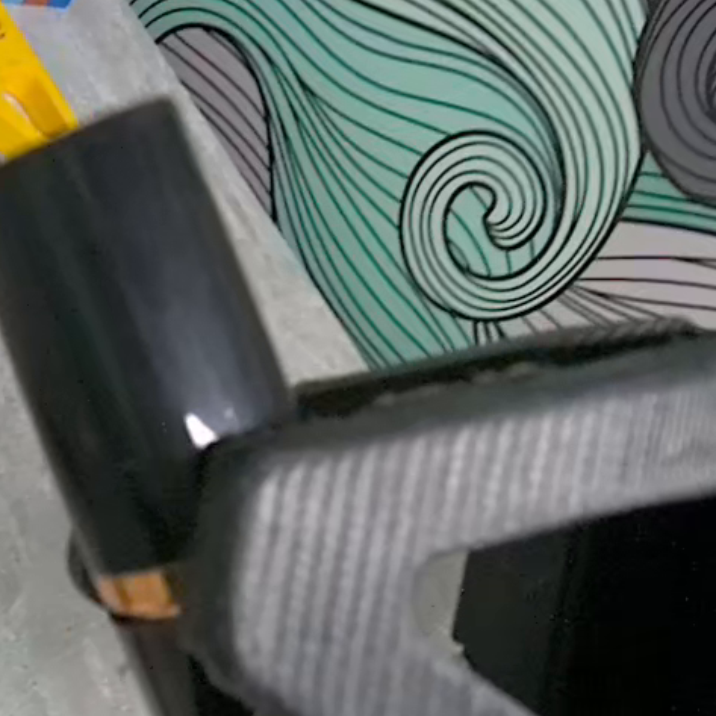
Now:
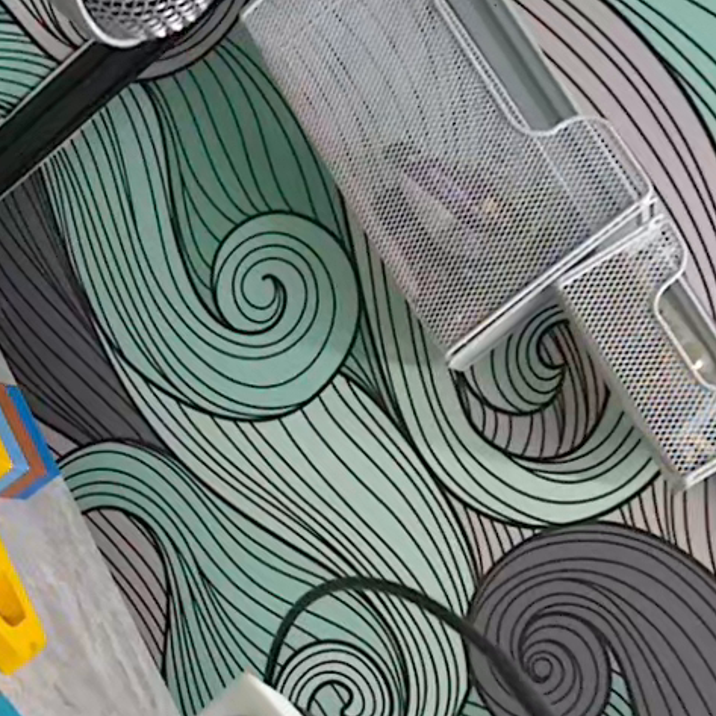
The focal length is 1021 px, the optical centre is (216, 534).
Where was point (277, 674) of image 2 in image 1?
[406, 189]
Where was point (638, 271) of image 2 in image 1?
out of view
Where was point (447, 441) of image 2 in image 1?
out of view
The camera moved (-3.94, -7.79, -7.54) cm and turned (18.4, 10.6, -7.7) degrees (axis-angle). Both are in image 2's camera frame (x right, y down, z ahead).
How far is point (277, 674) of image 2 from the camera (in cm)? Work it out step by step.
Match in image 1: (406, 189)
Lens distortion: small, but non-square pixels can throw off triangulation
Estimated depth ≈ 76.8 cm
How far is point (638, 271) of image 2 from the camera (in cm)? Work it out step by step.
Match in image 1: out of view, so can't triangulate
Estimated depth ≈ 60.4 cm
